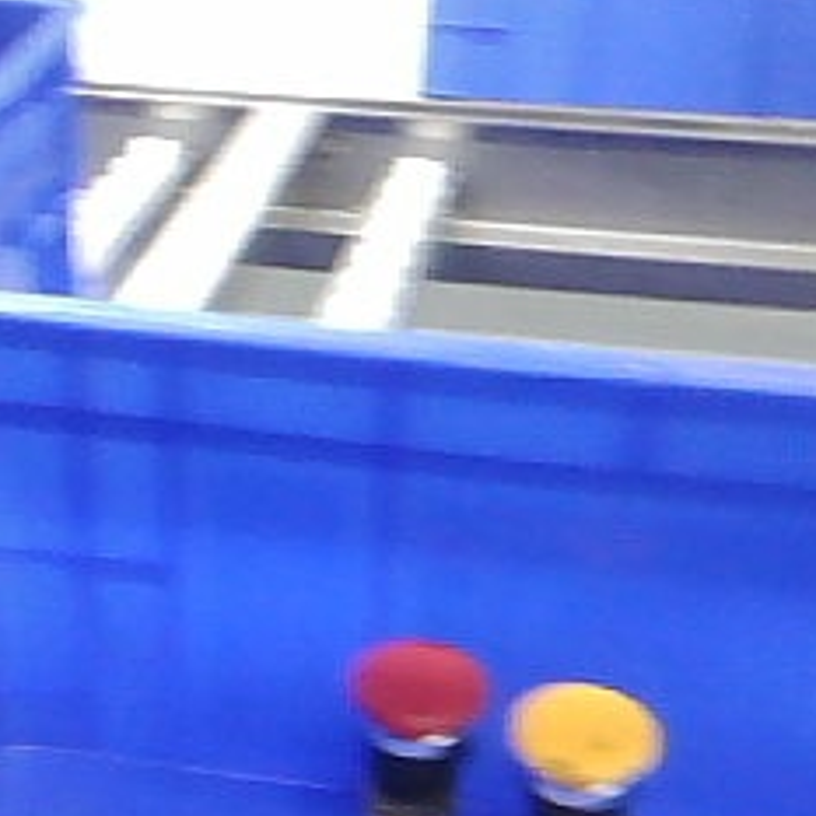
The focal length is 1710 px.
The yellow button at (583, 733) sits 440 mm from the camera.
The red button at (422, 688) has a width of 37 mm.
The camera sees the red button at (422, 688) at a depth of 454 mm.
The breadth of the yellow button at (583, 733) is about 39 mm.
